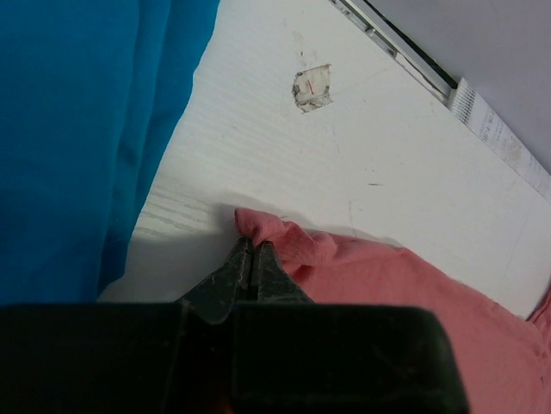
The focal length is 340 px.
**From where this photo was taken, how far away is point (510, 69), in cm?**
26.2 cm, roughly.

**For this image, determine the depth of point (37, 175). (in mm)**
The depth is 82 mm.

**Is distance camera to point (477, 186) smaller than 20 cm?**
nope

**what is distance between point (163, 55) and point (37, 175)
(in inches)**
Close to 2.3 in.

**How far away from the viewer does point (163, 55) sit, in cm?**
Its depth is about 11.4 cm.

